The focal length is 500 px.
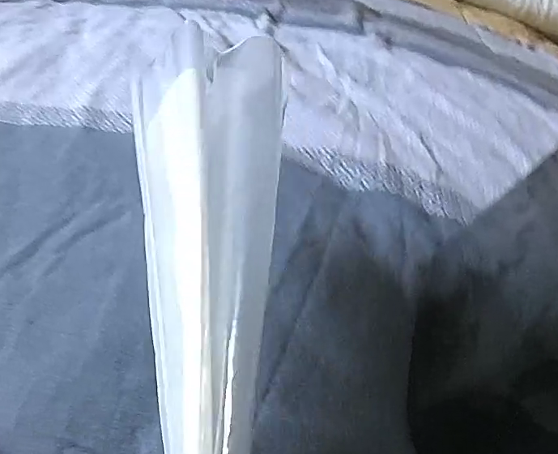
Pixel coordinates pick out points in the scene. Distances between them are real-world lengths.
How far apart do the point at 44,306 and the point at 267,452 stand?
3.14 inches

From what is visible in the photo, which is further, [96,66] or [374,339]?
[96,66]

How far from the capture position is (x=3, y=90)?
271 mm

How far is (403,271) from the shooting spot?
183 mm

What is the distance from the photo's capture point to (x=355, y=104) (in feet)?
1.020

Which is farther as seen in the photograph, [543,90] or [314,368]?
[543,90]

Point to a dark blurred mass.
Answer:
(547, 433)

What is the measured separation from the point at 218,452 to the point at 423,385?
85mm

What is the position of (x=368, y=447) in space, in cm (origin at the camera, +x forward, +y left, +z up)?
(12.3, -2.5, -5.7)

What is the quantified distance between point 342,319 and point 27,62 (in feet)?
0.954

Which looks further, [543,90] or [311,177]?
[543,90]

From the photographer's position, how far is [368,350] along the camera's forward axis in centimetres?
15.0

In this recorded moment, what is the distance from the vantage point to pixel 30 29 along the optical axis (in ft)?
1.285

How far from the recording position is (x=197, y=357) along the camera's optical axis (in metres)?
0.082

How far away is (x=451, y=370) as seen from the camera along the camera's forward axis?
0.444ft

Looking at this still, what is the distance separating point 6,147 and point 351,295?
0.170 meters

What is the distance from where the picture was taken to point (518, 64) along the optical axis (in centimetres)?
64.2

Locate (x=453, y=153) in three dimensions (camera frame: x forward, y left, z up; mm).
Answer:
(285, -103, 48)
